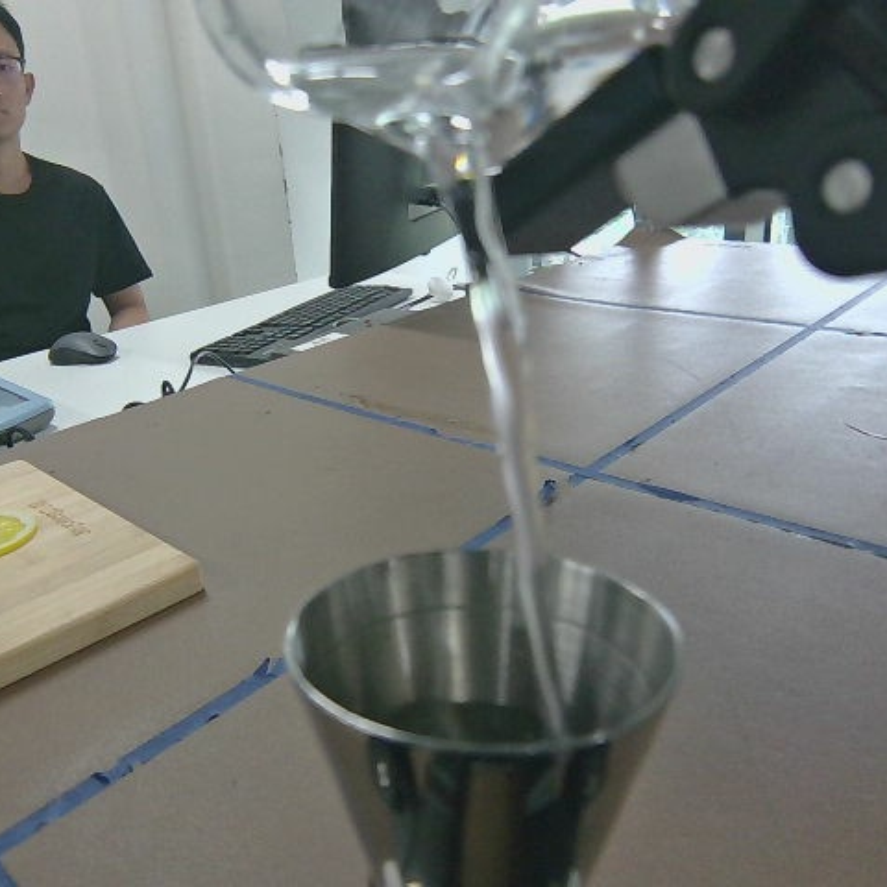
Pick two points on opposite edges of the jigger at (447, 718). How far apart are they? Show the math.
Physical span ≈ 3.8 cm
Edges: (313, 718), (658, 718)
Span in the image = 658 − 313 = 345 px
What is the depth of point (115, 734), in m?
0.36
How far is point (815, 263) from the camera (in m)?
0.08
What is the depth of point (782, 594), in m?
0.42
